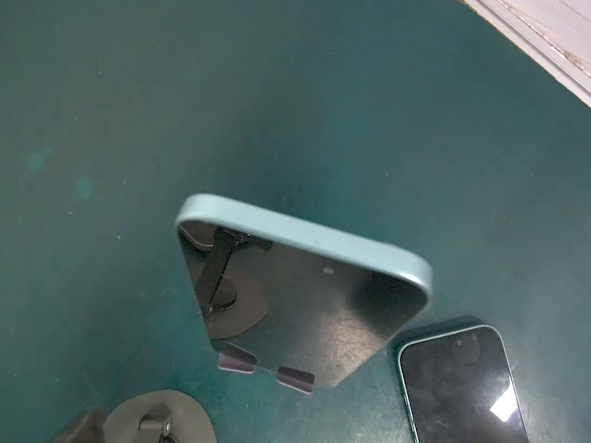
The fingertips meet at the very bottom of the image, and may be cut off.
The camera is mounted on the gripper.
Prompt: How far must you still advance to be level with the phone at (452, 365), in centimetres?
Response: 12.9 cm.

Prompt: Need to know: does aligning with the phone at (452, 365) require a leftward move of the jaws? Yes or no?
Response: No.

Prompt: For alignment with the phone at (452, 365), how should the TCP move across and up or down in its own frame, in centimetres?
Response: Right by 11.6 cm / down by 11.1 cm.

